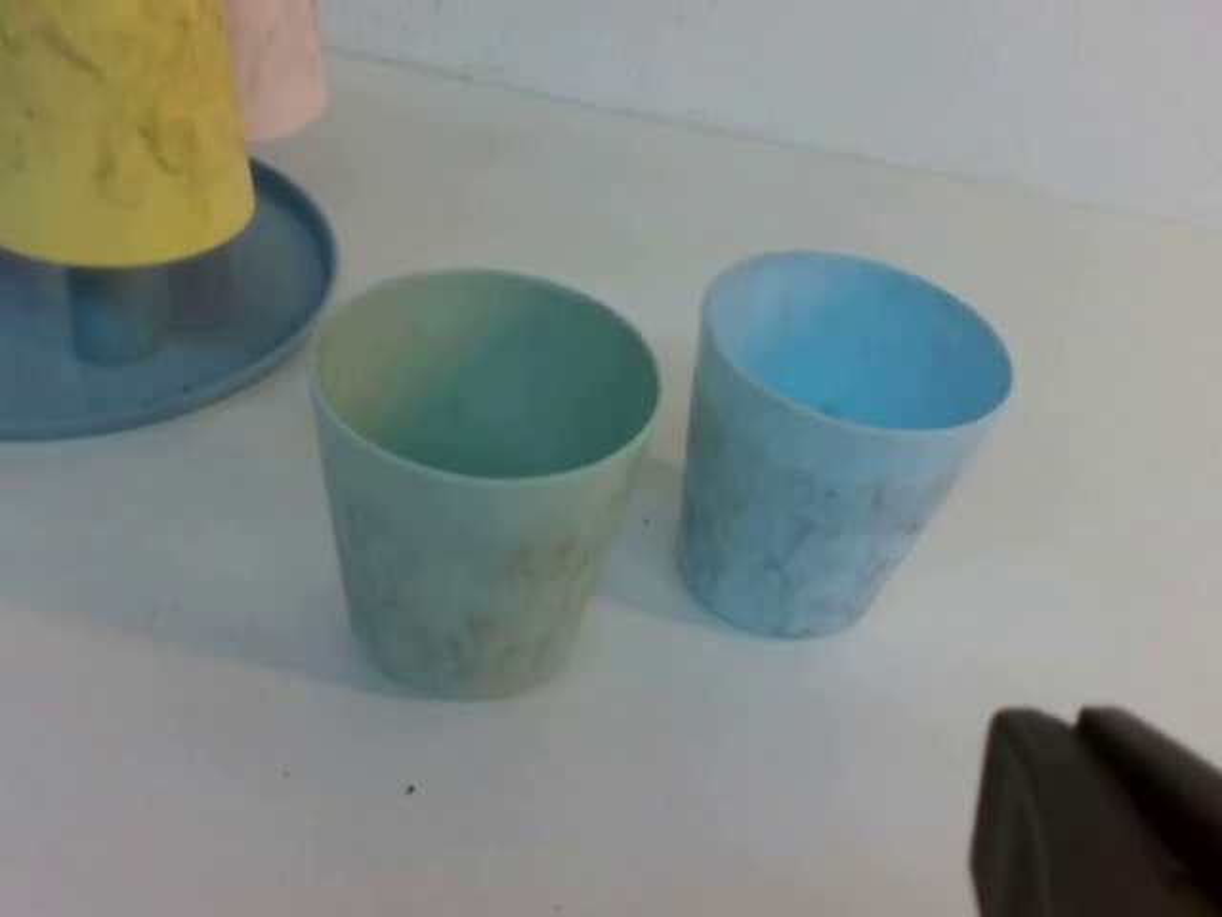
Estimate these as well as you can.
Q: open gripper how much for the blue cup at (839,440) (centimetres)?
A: 6.9 cm
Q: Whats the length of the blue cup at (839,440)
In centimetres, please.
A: 10.5 cm
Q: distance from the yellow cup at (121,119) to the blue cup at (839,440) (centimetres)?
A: 19.2 cm
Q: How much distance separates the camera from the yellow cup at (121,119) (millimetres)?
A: 288 mm
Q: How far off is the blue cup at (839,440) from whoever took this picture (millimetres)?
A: 263 mm
